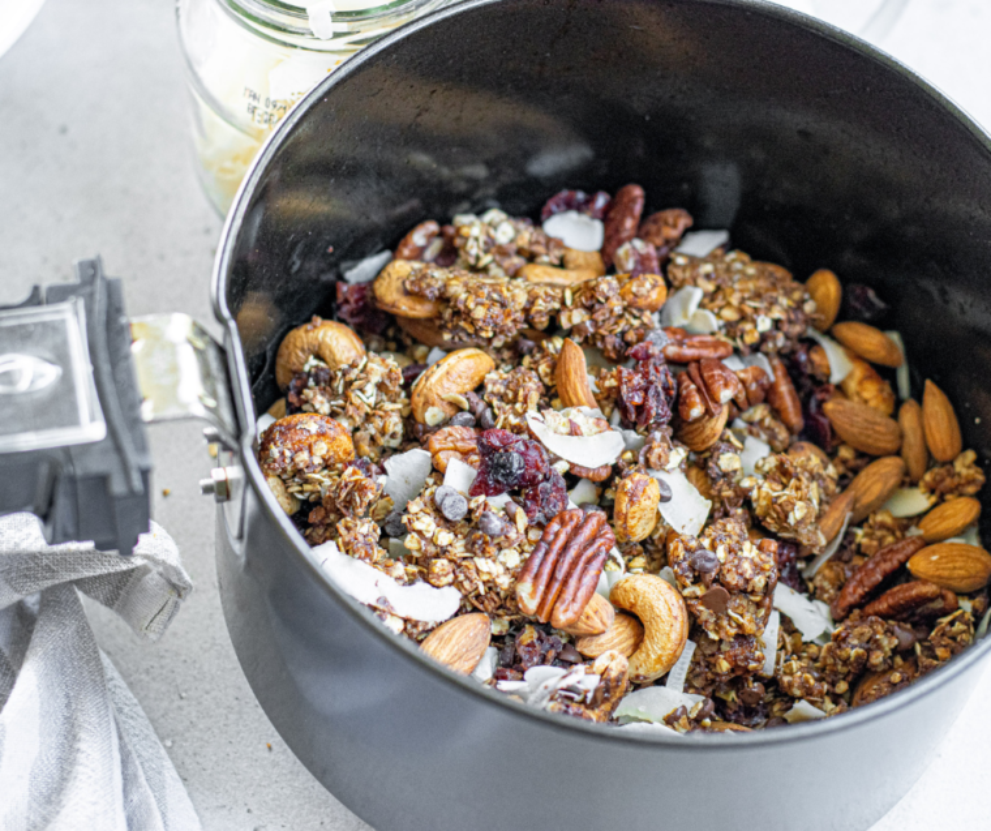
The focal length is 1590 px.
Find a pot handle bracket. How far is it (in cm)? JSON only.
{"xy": [191, 394], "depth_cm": 31.2}
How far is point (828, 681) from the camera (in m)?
0.379
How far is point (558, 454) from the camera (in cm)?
37.8
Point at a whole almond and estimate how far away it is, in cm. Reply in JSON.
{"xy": [940, 424], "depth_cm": 41.7}
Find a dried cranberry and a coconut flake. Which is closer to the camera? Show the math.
Dried cranberry: pixel (646, 389), depth ≈ 39.3 cm
Coconut flake: pixel (387, 587), depth ≈ 35.4 cm
Comparison: 35.4 < 39.3
Closer: coconut flake
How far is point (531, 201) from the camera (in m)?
0.450
